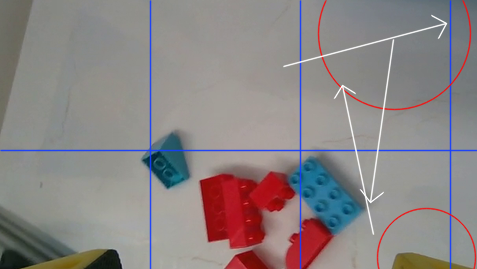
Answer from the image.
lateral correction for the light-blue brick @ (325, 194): right
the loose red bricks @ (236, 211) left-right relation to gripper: left
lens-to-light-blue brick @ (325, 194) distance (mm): 261
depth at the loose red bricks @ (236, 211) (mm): 287
